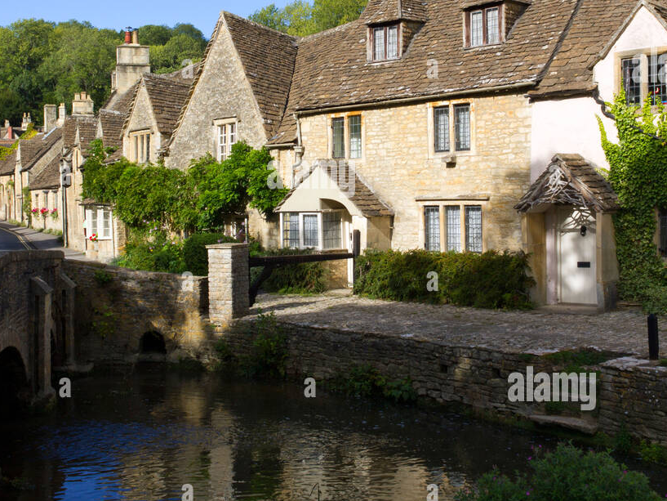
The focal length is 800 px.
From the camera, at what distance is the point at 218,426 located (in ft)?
58.4

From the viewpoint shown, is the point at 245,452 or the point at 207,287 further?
the point at 207,287

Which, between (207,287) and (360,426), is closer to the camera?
(360,426)

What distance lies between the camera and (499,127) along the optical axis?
2315cm

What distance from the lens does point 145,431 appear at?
1760cm

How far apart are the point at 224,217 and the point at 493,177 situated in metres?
11.5

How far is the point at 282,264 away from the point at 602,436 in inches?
467

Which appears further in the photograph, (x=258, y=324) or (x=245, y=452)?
(x=258, y=324)

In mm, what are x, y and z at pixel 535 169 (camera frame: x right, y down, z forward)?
(5614, -2259, 22415)

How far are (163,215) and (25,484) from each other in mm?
19217

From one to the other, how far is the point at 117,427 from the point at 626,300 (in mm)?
13012

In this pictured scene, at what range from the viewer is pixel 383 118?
26.0m

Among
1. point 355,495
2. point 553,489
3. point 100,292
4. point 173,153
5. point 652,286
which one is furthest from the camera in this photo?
point 173,153

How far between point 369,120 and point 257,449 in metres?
13.5

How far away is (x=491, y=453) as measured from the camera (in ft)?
48.3

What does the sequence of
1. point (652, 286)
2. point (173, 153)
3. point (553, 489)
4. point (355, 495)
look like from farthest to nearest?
point (173, 153), point (652, 286), point (355, 495), point (553, 489)

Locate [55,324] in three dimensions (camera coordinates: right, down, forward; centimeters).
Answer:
(-824, 218, 2368)

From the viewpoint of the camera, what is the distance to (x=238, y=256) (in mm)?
22761

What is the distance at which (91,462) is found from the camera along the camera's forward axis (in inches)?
609

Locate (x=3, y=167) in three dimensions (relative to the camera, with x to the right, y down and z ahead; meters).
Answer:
(-32.07, -8.01, 76.78)

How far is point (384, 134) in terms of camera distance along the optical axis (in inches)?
1024

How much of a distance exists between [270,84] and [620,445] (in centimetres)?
2067

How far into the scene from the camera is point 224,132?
31.4 m
